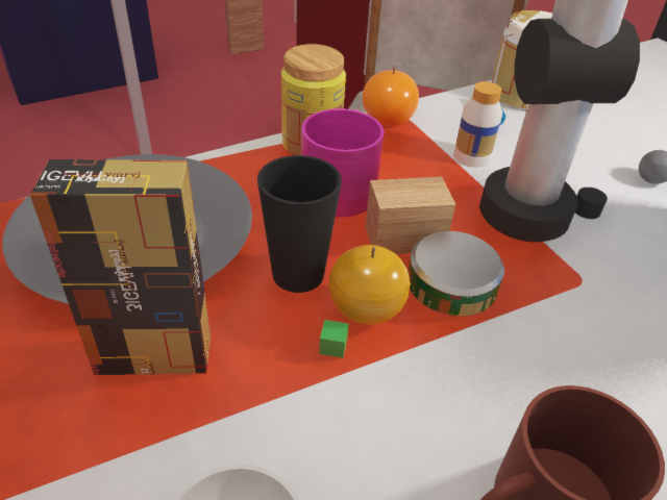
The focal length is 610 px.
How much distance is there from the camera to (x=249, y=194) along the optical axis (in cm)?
66.4

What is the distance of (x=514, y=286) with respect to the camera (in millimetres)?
576

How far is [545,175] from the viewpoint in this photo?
0.591 metres

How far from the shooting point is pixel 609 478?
0.419 m

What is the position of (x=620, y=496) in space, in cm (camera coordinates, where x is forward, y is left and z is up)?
(40.6, -19.2, -16.5)

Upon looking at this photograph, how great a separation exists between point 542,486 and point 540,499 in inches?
0.47

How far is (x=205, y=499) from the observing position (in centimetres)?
39.5

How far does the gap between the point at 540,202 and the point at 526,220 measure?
2.5cm

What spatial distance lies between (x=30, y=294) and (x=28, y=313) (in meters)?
0.023

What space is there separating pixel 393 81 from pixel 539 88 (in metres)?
0.250

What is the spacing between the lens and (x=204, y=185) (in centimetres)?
64.7

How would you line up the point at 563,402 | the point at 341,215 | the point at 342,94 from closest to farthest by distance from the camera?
the point at 563,402, the point at 341,215, the point at 342,94

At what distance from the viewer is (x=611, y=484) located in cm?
41.8

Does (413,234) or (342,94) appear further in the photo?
(342,94)

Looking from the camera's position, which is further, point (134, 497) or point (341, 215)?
point (341, 215)

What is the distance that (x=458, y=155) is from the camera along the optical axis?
0.729 meters

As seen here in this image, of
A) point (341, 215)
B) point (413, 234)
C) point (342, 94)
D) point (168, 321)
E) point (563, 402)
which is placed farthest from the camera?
point (342, 94)

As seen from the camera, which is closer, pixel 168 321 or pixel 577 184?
pixel 168 321

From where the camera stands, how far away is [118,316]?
43.4cm

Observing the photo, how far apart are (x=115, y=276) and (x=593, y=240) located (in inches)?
18.77

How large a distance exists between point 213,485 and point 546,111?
0.421 meters

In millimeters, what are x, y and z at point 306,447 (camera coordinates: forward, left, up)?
(441, 19, -144)

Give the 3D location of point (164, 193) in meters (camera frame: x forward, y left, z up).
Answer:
(0.367, 0.102, 0.034)
